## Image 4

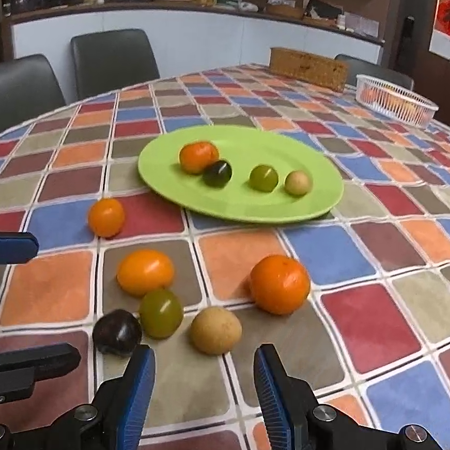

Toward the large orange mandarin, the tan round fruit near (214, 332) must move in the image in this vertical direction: up.
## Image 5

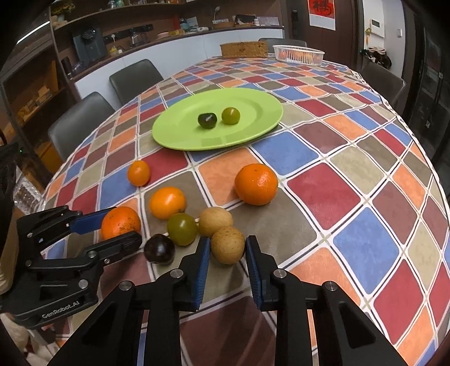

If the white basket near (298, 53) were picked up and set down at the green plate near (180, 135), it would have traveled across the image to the left.
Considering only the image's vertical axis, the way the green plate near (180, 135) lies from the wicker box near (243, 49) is down.
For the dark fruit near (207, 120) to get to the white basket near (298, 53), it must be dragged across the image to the right.
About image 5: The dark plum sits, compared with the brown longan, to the left in the photo.
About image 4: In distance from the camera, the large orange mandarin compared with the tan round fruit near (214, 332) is farther.
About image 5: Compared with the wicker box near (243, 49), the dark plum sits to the left in the photo.
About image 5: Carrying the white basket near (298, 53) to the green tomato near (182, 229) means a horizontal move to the left in the frame.
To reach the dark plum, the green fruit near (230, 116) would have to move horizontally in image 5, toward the left.
